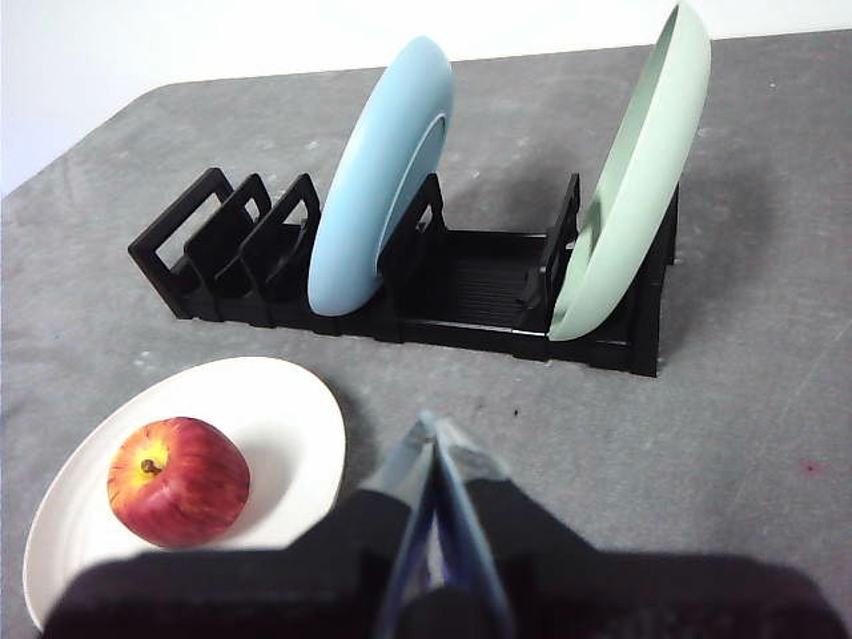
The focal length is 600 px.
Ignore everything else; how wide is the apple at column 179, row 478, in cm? 7.6 cm
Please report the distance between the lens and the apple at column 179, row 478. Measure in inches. 12.5 in
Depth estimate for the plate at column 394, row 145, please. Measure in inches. 13.0 in
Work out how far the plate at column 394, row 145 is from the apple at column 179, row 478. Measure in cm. 21.2 cm
